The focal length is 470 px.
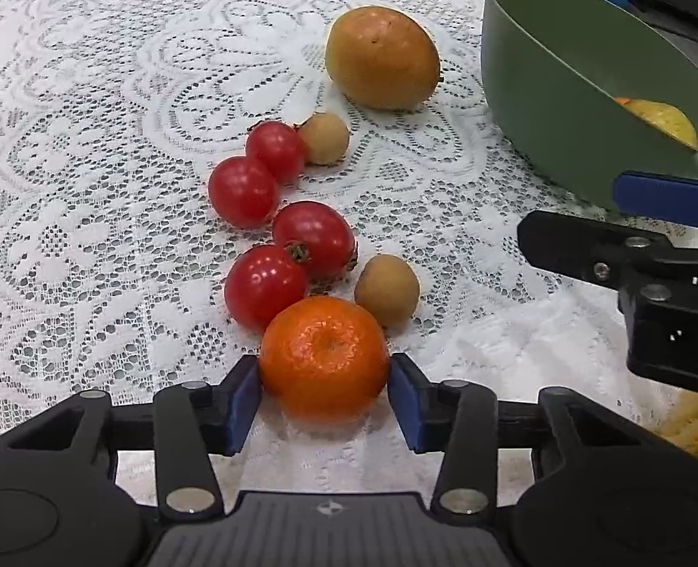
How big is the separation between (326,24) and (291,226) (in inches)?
9.01

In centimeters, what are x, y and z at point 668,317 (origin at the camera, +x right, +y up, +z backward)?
(6.9, -0.8, -8.3)

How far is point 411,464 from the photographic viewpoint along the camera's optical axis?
0.163m

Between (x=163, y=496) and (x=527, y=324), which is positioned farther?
(x=527, y=324)

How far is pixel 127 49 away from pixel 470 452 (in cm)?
32.6

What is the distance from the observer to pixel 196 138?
0.765 feet

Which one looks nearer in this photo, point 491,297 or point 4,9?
point 491,297

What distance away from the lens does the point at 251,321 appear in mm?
164

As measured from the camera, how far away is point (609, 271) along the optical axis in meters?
0.111

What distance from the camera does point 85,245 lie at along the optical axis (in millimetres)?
185

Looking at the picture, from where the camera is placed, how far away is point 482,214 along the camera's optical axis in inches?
9.29

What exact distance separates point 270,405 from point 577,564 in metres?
0.132

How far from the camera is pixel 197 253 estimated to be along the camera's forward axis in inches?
7.64

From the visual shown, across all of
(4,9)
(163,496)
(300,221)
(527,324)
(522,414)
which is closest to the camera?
(163,496)

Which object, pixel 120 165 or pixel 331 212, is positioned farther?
pixel 120 165

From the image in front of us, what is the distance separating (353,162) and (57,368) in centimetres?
17.4

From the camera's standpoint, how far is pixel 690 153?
173mm

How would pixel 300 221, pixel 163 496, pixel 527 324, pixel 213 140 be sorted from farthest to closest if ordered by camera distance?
pixel 213 140 → pixel 527 324 → pixel 300 221 → pixel 163 496

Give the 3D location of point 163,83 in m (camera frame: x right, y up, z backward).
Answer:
(-0.113, 0.121, -0.251)

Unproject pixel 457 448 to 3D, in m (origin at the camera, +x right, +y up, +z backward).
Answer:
(0.020, -0.030, -0.079)

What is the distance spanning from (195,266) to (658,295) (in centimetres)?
17.0

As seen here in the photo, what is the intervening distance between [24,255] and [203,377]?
0.345ft

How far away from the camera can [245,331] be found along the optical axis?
179mm
